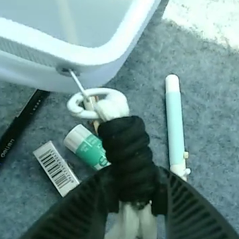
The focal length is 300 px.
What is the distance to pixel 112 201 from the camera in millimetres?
115

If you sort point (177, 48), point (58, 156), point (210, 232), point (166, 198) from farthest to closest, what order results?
point (177, 48) → point (58, 156) → point (166, 198) → point (210, 232)

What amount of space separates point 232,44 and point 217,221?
0.197 metres

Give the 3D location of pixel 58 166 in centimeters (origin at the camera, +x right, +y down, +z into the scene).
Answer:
(-4.4, 3.4, 22.4)

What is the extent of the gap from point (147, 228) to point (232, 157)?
137 millimetres

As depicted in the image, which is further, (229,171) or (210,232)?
(229,171)

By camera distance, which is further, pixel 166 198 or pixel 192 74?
pixel 192 74

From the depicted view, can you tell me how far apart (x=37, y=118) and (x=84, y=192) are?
0.492 ft

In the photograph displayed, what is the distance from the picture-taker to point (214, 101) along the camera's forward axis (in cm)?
24.2

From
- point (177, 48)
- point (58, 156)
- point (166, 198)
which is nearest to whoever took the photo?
point (166, 198)

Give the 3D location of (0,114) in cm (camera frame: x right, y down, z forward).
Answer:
(-9.3, -0.4, 25.0)

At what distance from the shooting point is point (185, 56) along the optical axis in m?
0.250

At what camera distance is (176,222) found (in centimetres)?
9.4

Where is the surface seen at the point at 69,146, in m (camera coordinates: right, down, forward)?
(-0.036, 0.020, 0.229)

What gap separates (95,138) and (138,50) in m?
0.083

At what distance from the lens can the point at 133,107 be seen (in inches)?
9.63

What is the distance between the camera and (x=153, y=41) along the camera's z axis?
0.834ft

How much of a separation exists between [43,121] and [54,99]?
0.019 meters

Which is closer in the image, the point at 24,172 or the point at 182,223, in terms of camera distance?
the point at 182,223

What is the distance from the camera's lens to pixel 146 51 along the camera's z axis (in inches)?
9.96

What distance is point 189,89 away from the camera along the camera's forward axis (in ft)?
0.803

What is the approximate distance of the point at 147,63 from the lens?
251 millimetres

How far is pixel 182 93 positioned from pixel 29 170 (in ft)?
0.440
